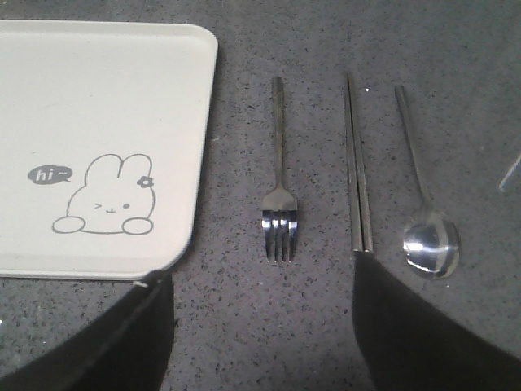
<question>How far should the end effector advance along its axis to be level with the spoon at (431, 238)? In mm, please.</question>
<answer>145</answer>
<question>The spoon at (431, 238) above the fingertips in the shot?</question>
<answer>yes</answer>
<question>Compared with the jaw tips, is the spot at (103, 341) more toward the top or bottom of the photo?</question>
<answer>bottom</answer>
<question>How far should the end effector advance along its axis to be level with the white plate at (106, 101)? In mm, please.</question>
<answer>253</answer>
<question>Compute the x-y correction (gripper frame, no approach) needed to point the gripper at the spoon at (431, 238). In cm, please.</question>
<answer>11.3 right and 5.7 down</answer>
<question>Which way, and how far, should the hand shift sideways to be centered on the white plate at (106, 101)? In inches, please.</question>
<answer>5.4 left</answer>
